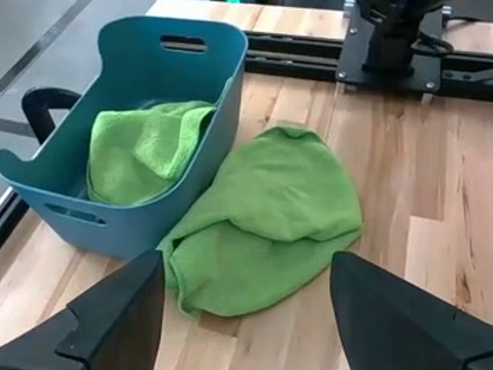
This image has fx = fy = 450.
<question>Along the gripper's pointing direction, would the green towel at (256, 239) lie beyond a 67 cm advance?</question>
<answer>nope</answer>
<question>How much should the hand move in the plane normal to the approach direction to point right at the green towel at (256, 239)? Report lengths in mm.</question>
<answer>right by 31 mm, then down by 127 mm</answer>
